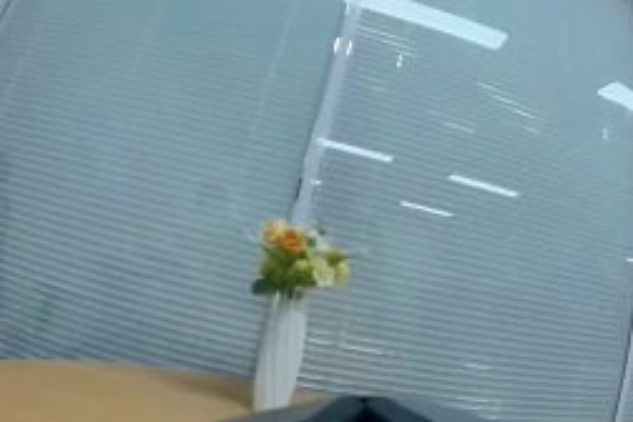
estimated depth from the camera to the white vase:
596 mm
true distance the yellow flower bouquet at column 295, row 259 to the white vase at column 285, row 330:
119 mm
